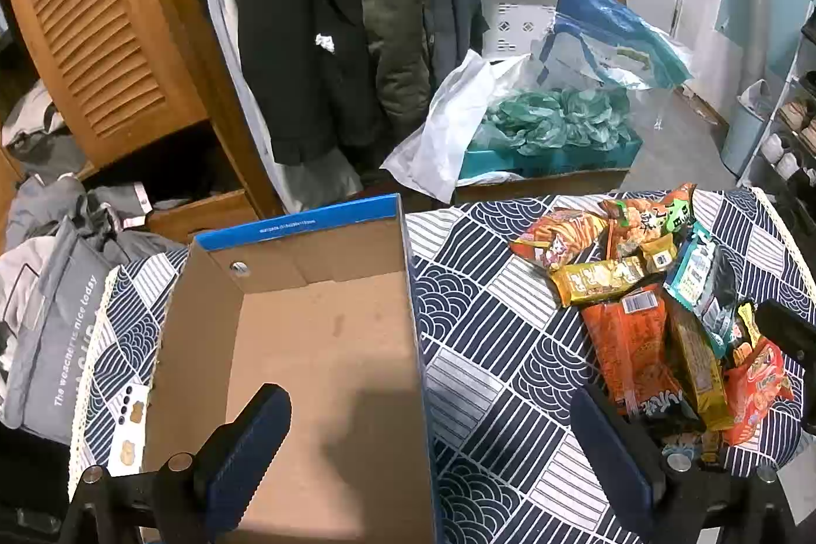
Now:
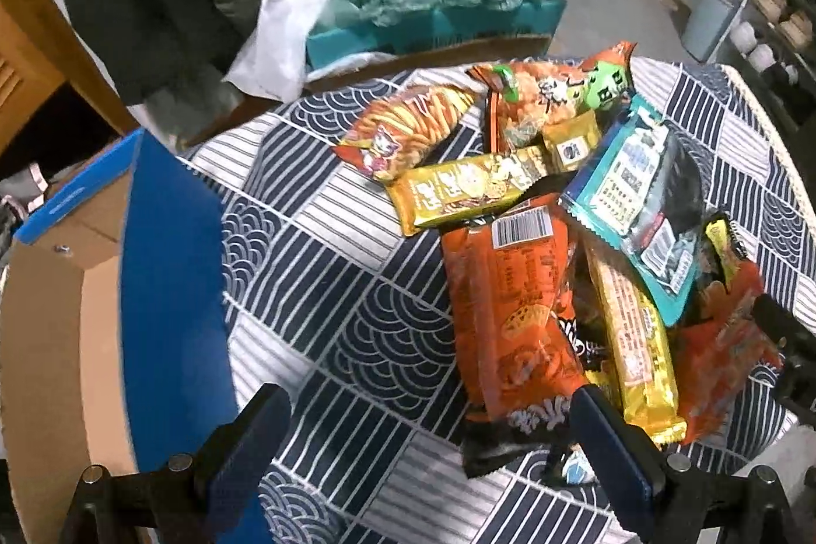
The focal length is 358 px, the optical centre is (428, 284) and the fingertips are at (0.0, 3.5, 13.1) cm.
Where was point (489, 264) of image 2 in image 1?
[623, 322]
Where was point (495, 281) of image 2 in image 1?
[627, 331]
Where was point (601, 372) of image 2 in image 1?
[683, 385]
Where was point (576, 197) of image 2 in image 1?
[670, 284]
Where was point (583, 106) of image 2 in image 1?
[665, 230]
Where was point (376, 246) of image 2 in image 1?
[540, 313]
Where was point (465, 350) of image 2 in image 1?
[608, 373]
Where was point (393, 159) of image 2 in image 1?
[562, 256]
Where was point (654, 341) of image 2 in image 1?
[712, 366]
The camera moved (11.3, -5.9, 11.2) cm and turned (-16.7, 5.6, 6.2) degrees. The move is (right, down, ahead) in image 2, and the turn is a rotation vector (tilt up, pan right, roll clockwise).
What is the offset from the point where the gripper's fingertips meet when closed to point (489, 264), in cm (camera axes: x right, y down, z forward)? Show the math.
Match in image 1: (623, 322)
Lens distortion: too large to triangulate
Depth ≈ 18.6 cm
Right of the camera = (x - centre x) · depth / focal length = (489 - 428) · 18.6 / 358 = 3.2 cm
Down from the camera = (y - centre y) · depth / focal length = (264 - 284) · 18.6 / 358 = -1.0 cm
From the fingertips = (right, down, depth) - fingertips = (3.2, -1.0, 18.6) - (0.0, 3.5, 13.1) = (3.2, -4.5, 5.5) cm
Between the fingers? no
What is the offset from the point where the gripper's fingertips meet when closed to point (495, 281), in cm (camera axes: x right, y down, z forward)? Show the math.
Match in image 1: (627, 331)
Lens distortion: too large to triangulate
Depth ≈ 18.2 cm
Right of the camera = (x - centre x) · depth / focal length = (495 - 428) · 18.2 / 358 = 3.4 cm
Down from the camera = (y - centre y) · depth / focal length = (281 - 284) · 18.2 / 358 = -0.2 cm
From the fingertips = (right, down, depth) - fingertips = (3.4, -0.2, 18.2) - (0.0, 3.5, 13.1) = (3.4, -3.7, 5.1) cm
Between the fingers? no
